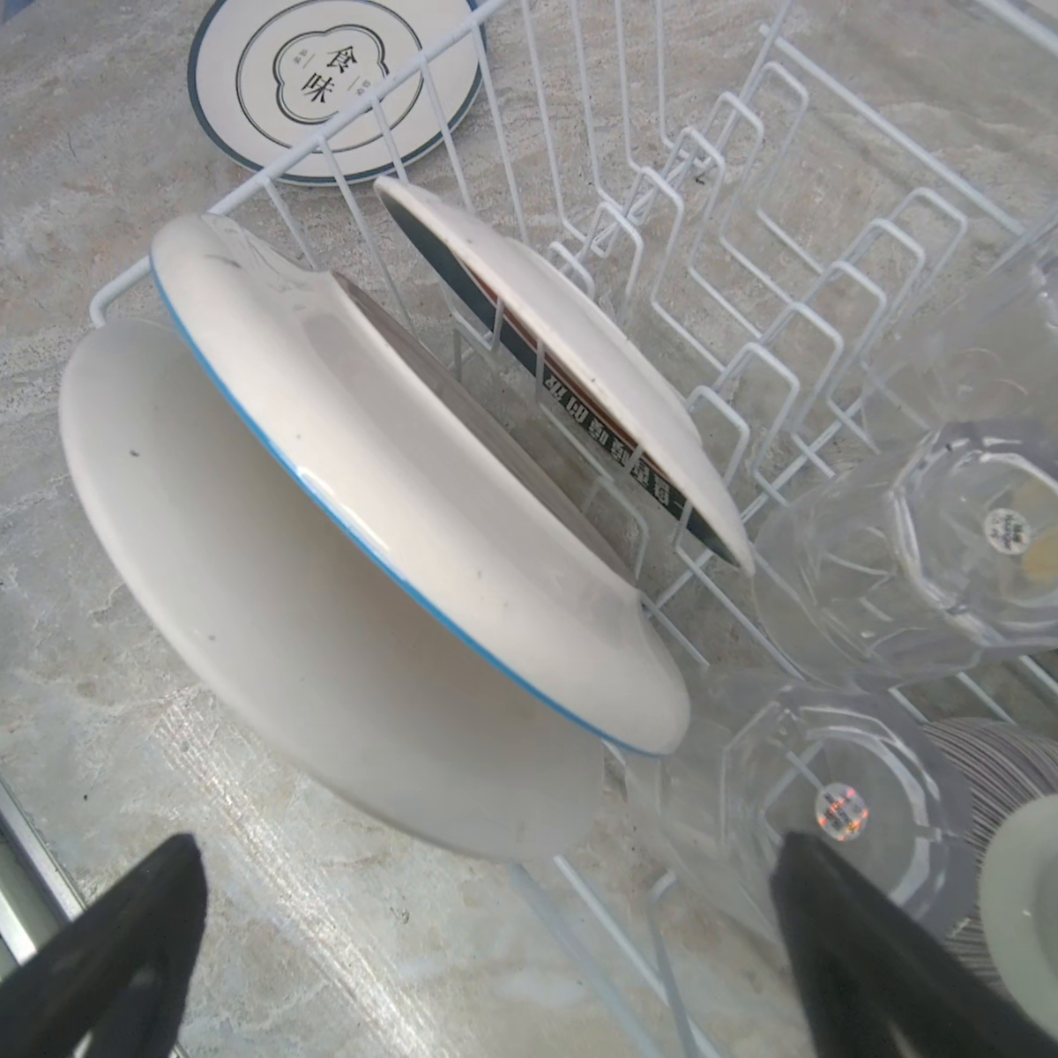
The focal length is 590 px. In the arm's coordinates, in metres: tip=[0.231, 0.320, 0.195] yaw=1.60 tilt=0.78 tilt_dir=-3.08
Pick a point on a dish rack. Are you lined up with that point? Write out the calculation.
Dish rack: pixel (756, 214)
Going straight down, the gripper lands at: (487, 837)
Error right in the image ≈ 0.152 m
Error up in the image ≈ 0.282 m
Image right, in the arm's axes = (cos(yaw), sin(yaw)) = (cos(1.60), sin(1.60)) = (-0.029, 1.000)
Image up, in the arm's axes = (-sin(yaw), cos(yaw)) = (-1.000, -0.029)
Move = error right × image right + error up × image up = 0.152 × (-0.029, 1.000) + 0.282 × (-1.000, -0.029) = (-0.286, 0.144) m
New position = tip + move = (0.231, 0.320) + (-0.286, 0.144) = (-0.055, 0.464) m
Length of the move = √((-0.286)² + 0.144²) = 0.320 m
Lined up (within 0.02 m)? 0.320 ≥ 0.02, so no
